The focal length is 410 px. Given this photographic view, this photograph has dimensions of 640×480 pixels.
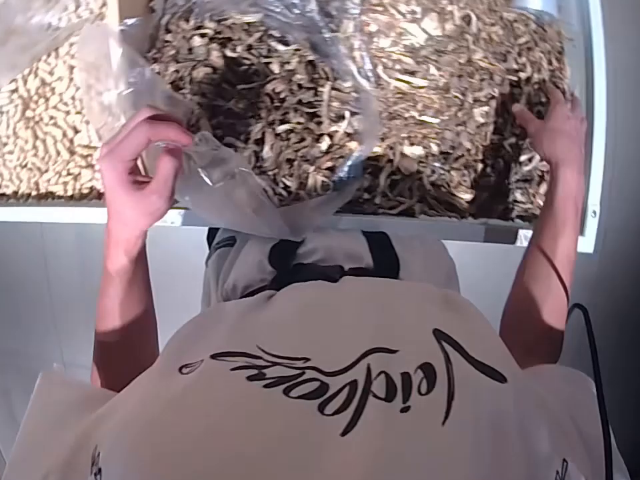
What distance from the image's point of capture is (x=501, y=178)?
2.027 ft

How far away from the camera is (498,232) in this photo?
596 millimetres

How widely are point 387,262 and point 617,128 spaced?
1691 millimetres

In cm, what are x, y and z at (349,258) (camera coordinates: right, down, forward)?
(3.3, 2.0, 44.9)

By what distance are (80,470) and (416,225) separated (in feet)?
1.676

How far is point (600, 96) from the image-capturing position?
534 mm

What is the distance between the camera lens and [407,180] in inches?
25.17

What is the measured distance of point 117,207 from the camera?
0.321 m

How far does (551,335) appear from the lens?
0.409 meters

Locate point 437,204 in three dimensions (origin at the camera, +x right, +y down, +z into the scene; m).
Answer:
(0.187, -0.056, 0.629)

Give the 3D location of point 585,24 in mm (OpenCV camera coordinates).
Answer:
(470, -375, 524)

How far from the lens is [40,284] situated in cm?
180.9

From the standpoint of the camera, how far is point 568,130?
0.423 m

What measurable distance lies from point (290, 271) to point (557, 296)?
305 mm

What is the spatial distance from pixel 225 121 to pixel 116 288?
246 mm

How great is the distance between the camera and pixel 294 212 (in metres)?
0.520
